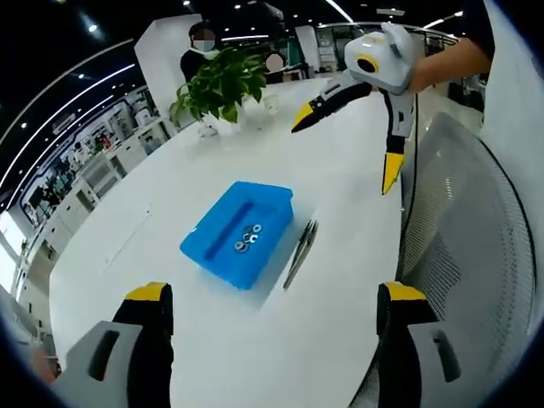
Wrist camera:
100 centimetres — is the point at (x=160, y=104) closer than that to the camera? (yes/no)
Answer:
No
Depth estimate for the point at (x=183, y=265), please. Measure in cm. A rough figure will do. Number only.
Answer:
30
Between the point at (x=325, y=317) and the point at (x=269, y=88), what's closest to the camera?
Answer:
point at (x=325, y=317)
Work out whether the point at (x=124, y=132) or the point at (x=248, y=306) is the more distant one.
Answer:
point at (x=124, y=132)
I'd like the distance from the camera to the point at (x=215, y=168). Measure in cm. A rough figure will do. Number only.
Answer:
54
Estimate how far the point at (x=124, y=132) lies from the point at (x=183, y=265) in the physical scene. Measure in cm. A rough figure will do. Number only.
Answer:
328
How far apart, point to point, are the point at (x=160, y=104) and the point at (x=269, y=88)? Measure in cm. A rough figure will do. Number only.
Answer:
269
